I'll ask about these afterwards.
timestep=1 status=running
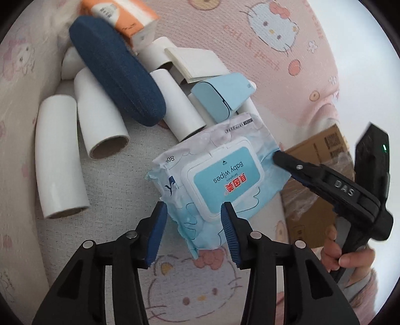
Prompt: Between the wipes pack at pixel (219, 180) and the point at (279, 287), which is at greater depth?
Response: the point at (279, 287)

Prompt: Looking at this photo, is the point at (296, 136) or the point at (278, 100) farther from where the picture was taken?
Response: the point at (296, 136)

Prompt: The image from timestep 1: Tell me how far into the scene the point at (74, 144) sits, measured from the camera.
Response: 3.8 in

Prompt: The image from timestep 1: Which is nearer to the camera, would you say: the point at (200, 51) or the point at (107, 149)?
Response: the point at (107, 149)

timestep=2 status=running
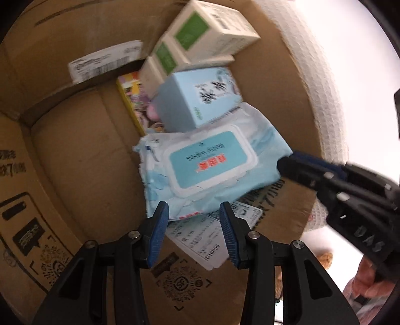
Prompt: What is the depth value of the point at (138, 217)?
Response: 8.1 in

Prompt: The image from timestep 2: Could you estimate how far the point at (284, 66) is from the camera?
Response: 5.4 in

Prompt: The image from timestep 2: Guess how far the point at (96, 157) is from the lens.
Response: 7.1 in

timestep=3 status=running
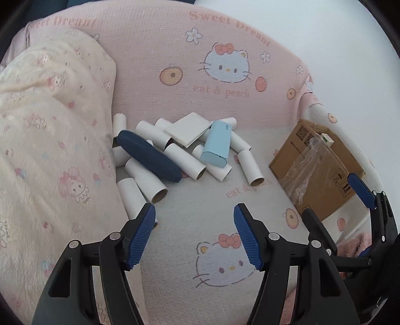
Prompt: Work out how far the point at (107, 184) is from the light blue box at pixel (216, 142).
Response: 10.1 in

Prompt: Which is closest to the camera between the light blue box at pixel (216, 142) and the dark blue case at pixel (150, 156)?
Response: the dark blue case

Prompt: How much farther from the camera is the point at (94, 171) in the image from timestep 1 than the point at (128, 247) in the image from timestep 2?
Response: 2.3 in

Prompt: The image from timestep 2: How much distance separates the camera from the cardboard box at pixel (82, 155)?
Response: 6.7 in

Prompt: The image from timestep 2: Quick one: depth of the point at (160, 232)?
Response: 3.6 in

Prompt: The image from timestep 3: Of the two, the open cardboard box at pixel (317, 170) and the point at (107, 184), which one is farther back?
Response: the open cardboard box at pixel (317, 170)

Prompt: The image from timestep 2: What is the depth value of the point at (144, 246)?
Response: 2.7 in

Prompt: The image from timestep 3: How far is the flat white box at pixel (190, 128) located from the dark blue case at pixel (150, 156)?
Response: 6.4 in

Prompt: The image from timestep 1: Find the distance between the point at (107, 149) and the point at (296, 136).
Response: 24.2 in

